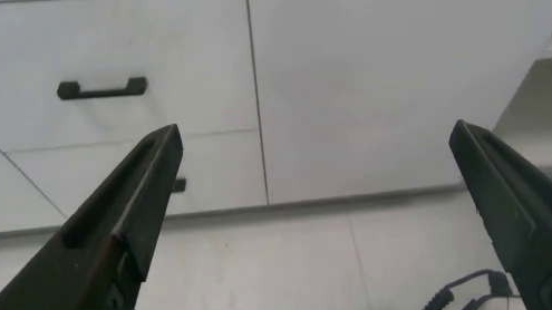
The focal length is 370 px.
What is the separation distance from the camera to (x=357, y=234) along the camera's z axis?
79.6 centimetres

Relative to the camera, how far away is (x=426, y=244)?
77.6cm

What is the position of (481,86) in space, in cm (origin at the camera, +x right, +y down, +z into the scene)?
(30.8, -10.3, 53.2)

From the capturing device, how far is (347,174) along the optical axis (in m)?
0.67

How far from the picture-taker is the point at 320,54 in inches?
17.92

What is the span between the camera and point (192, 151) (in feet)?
1.90

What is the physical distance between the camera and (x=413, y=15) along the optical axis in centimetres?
42.4

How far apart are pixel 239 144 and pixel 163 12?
23.3cm

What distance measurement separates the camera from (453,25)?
44.2 centimetres

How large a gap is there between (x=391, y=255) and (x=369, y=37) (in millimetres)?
499

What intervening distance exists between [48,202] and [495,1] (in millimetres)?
751

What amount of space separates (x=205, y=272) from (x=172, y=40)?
0.50 metres

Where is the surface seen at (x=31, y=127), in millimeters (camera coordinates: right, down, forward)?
(-334, -38, 515)

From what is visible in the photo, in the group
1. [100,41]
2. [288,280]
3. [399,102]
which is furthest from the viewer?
[288,280]

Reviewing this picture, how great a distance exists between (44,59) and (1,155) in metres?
0.21

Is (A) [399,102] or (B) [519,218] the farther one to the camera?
(A) [399,102]

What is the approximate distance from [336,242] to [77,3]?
628mm

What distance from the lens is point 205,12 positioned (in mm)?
399

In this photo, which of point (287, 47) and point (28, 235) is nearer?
point (287, 47)

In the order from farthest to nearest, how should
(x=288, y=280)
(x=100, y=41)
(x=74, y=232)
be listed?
(x=288, y=280)
(x=100, y=41)
(x=74, y=232)

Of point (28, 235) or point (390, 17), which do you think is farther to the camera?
point (28, 235)

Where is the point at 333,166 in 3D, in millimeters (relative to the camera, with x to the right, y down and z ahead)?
(104, 20, 647)

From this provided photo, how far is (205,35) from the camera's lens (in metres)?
0.42
